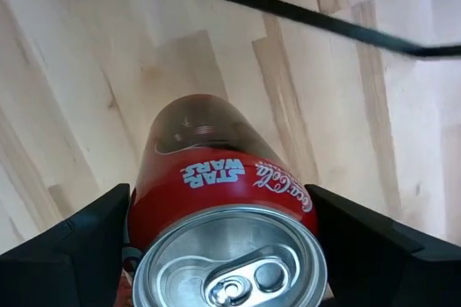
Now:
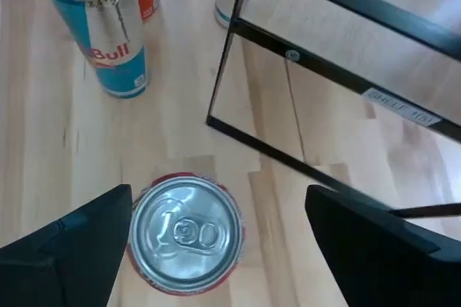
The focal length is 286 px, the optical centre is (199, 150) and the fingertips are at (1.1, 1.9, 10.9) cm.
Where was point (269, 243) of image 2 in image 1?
[283, 118]
